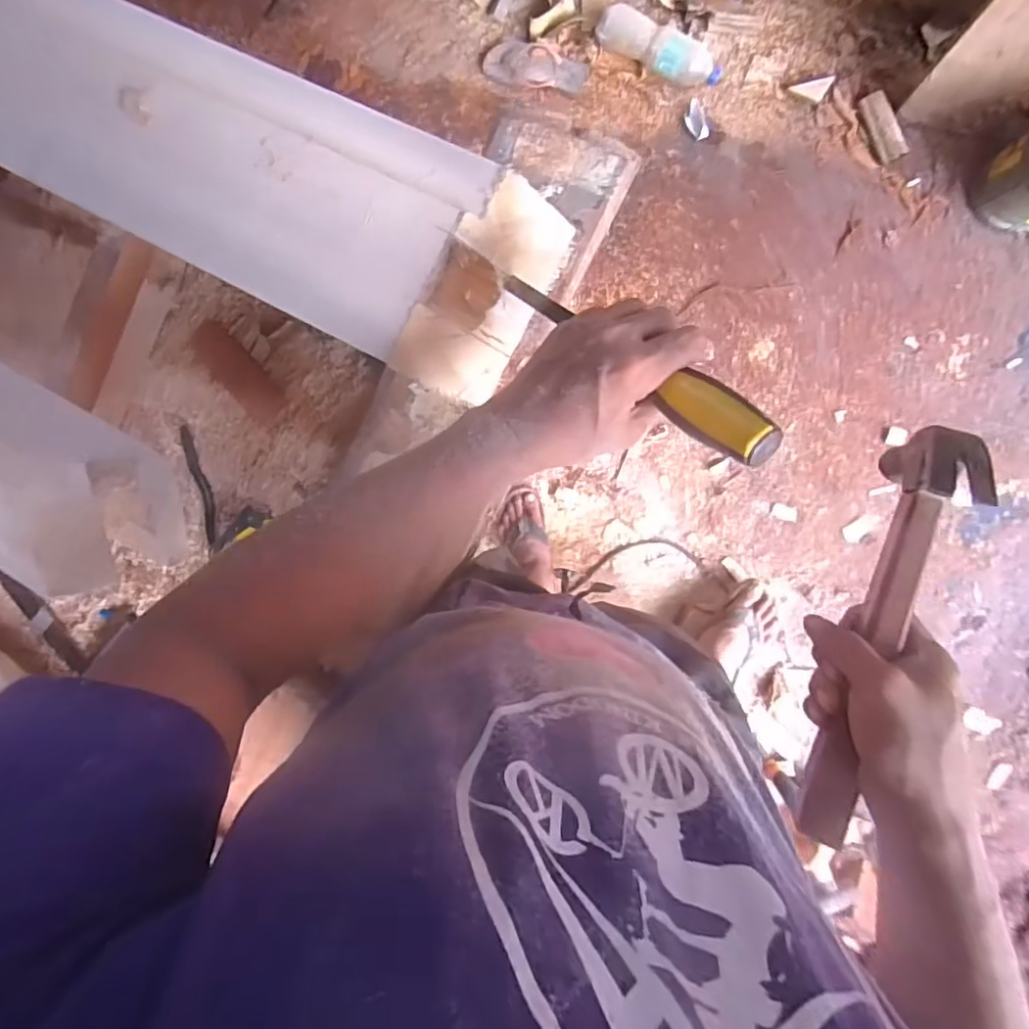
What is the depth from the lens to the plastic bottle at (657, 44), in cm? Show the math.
Edge pixels: (600, 16), (719, 76)
Real span parallel to the image plane ≈ 28.5 cm
Span in the image = sqrt((719 - 600)^2 + (76 - 16)^2) = 133 px
Focal length ≈ 570 px
Depth = focal length * real span / span in the image = 570 * 28.5 / 133 = 122.1 cm
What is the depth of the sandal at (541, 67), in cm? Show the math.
Edge pixels: (483, 58), (588, 74)
Real span parallel to the image plane ≈ 24.0 cm
Span in the image = sqrt((588 - 483)^2 + (74 - 58)^2) = 106 px
Depth = focal length * real span / span in the image = 570 * 24.0 / 106 = 129.1 cm
